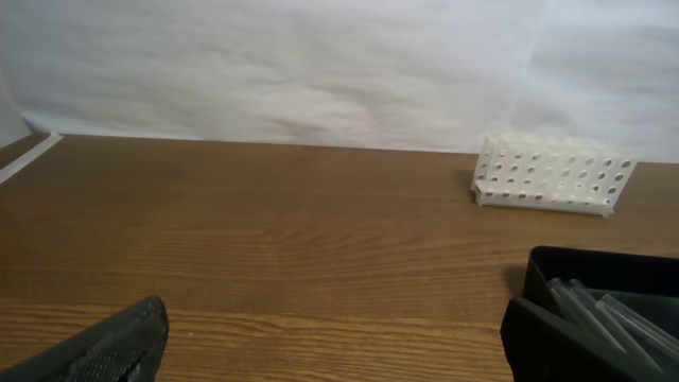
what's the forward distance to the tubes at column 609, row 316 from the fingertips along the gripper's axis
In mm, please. Something like 159 millimetres.
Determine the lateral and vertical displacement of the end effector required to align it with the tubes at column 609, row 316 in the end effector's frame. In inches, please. Move 9.6 inches right and 6.3 inches down.
